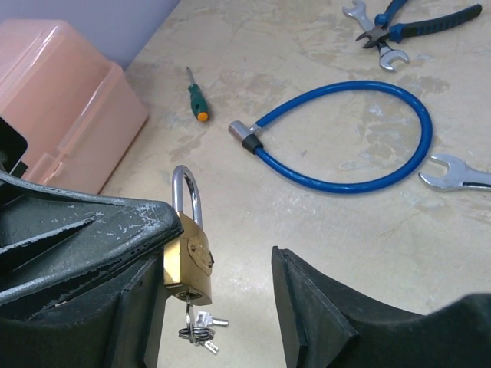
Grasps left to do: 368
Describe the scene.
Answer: A dark gripper reaches over a pale, mottled surface, close to a brass padlock with keys hanging from it. Around it are a blue cable lock, a screwdriver with a green and orange handle, wrenches and pliers. A pink container sits at the upper left.
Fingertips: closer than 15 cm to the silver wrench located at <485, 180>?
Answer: No
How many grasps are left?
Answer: 368 grasps
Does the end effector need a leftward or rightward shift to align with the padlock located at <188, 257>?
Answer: Left
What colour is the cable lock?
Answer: The cable lock is blue with a silver and black end.
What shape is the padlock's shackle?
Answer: An upside-down U
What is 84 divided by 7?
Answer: 84 divided by 7 is 12.
